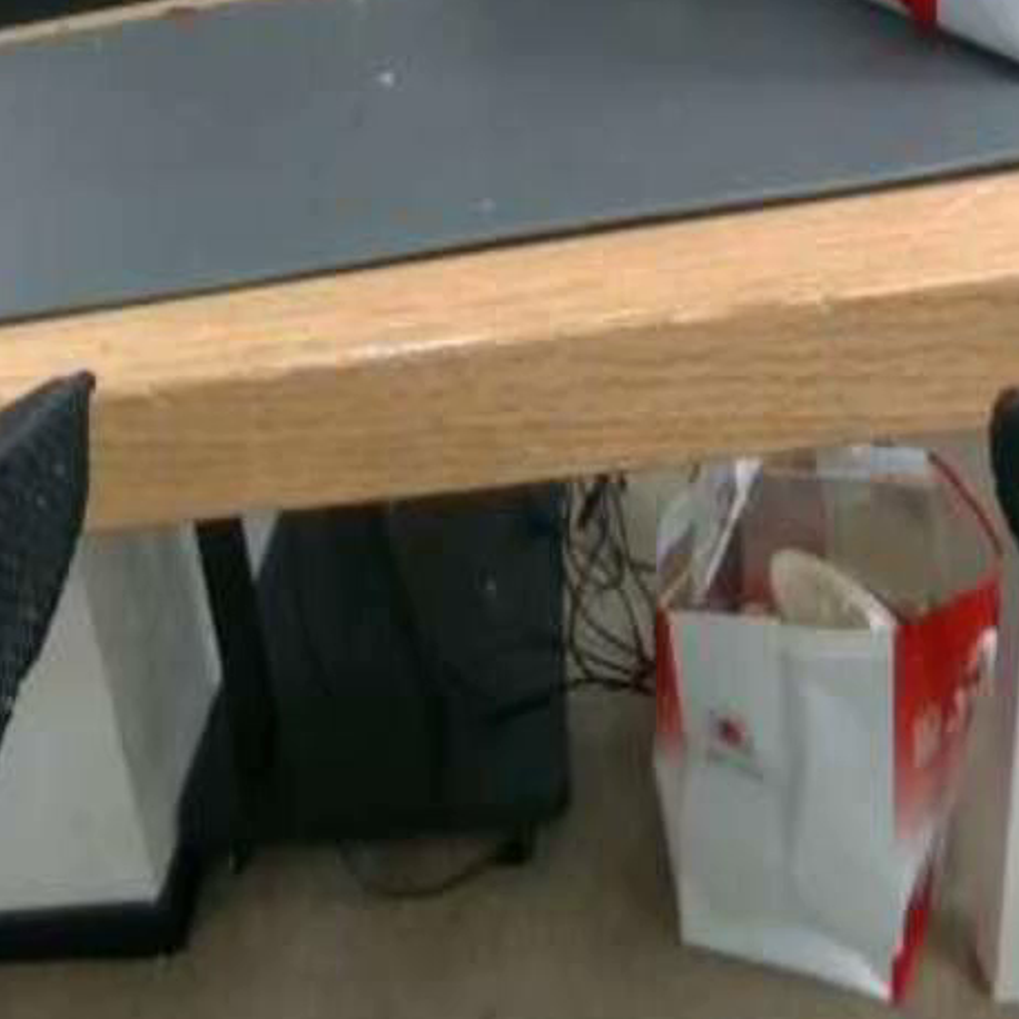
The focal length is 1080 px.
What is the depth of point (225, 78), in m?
0.41
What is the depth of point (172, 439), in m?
0.20
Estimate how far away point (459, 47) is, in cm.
38.9
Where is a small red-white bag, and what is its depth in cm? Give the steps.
Position in the image: (833, 577)
Opposite edges: (657, 717), (968, 725)
Apparent size = √((968 − 657)² + (725 − 717)²) = 311 px
Actual size ≈ 28.2 cm
Distance from the camera = focal length × actual size / apparent size = 1080 × 28.2 / 311 = 97.9 cm
